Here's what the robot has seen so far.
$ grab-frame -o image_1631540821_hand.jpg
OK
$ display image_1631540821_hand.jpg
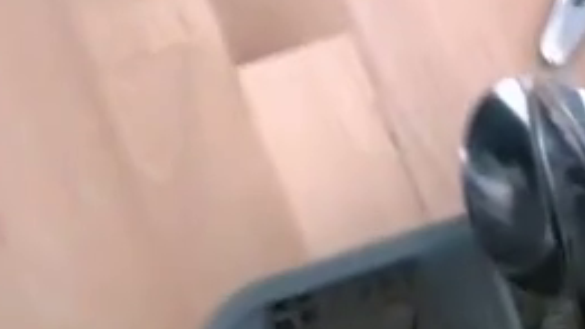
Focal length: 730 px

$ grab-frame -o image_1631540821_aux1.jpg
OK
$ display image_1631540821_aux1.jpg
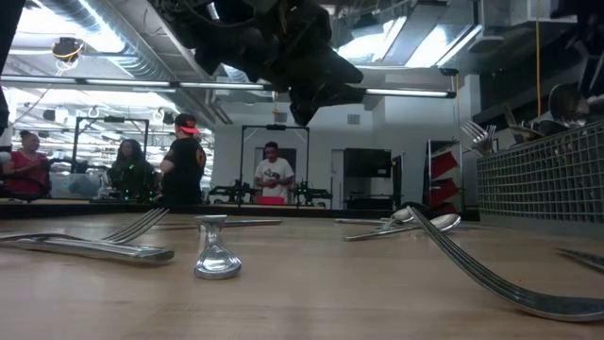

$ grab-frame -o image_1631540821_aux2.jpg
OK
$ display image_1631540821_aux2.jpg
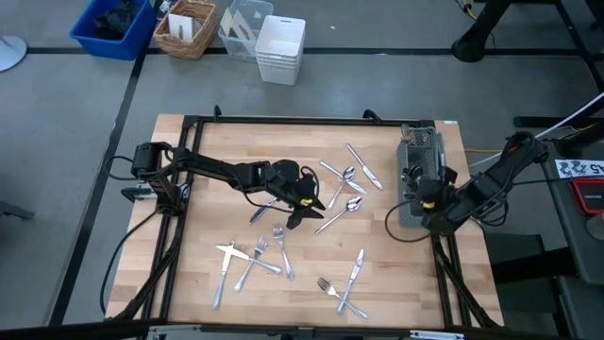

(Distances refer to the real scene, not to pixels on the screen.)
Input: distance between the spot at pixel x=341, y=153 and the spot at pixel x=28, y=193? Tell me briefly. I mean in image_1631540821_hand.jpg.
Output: Close to 10.9 centimetres.
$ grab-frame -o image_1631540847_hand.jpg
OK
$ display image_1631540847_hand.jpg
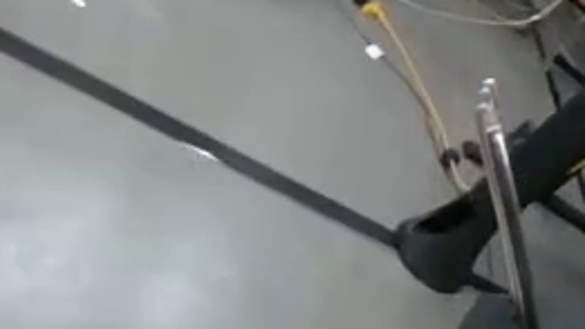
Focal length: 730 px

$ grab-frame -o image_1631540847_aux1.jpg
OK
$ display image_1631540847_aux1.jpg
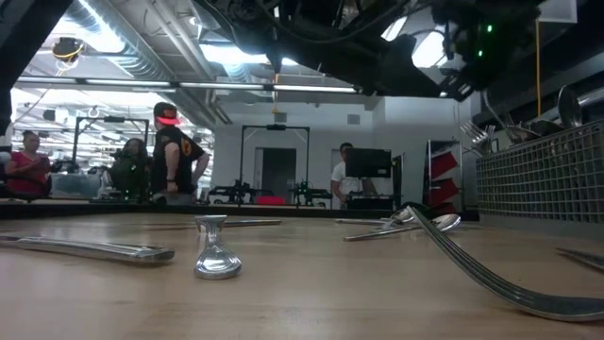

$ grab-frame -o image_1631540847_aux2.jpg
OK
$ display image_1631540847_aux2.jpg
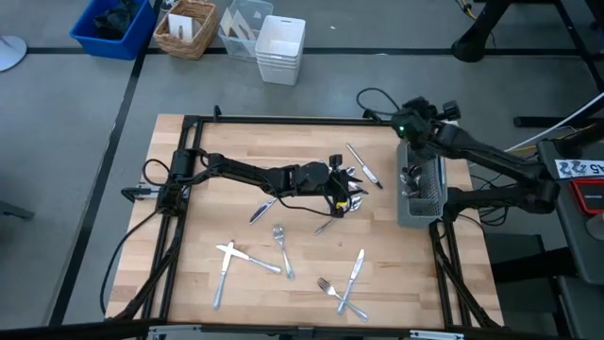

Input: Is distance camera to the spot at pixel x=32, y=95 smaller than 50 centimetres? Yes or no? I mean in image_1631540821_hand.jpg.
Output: Yes.
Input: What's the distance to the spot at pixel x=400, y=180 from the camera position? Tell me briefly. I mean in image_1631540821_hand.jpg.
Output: 27.3 centimetres or so.
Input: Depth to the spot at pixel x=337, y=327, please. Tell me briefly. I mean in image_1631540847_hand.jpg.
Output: Depth: 171.0 centimetres.
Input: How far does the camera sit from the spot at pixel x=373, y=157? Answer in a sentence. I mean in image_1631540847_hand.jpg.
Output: Its depth is about 225.3 centimetres.
